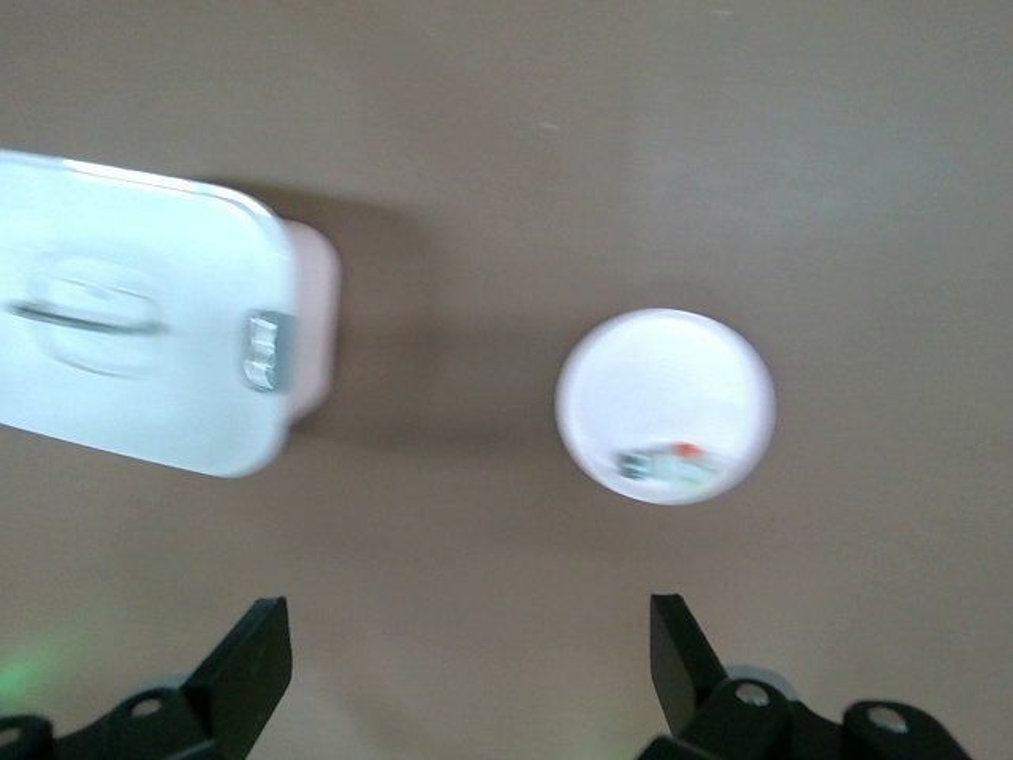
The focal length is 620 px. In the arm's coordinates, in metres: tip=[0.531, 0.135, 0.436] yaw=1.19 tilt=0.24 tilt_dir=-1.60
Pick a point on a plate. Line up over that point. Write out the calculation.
Plate: at (665, 372)
Going straight down, the gripper lands at: (597, 356)
Error right in the image: about 0.063 m
Error up in the image: about -0.015 m
Image right, in the arm's axes = (cos(yaw), sin(yaw)) = (cos(1.19), sin(1.19)) = (0.372, 0.928)
Image up, in the arm's axes = (-sin(yaw), cos(yaw)) = (-0.928, 0.372)
Move = error right * image right + error up * image up = 0.063 * (0.372, 0.928) + (-0.015) * (-0.928, 0.372) = (0.037, 0.053) m
New position = tip + move = (0.531, 0.135) + (0.037, 0.053) = (0.568, 0.188) m
Distance to move = sqrt(0.037^2 + 0.053^2) = 0.065 m
Already lined up (within 0.02 m)? 0.065 >= 0.02, so no
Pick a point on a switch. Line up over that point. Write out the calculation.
Switch: at (662, 463)
Going straight down, the gripper lands at: (597, 356)
Error right in the image: about 0.062 m
Error up in the image: about -0.095 m
Image right, in the arm's axes = (cos(yaw), sin(yaw)) = (cos(1.19), sin(1.19)) = (0.372, 0.928)
Image up, in the arm's axes = (-sin(yaw), cos(yaw)) = (-0.928, 0.372)
Move = error right * image right + error up * image up = 0.062 * (0.372, 0.928) + (-0.095) * (-0.928, 0.372) = (0.111, 0.022) m
New position = tip + move = (0.531, 0.135) + (0.111, 0.022) = (0.642, 0.157) m
Distance to move = sqrt(0.111^2 + 0.022^2) = 0.113 m
Already lined up (within 0.02 m)? 0.113 >= 0.02, so no
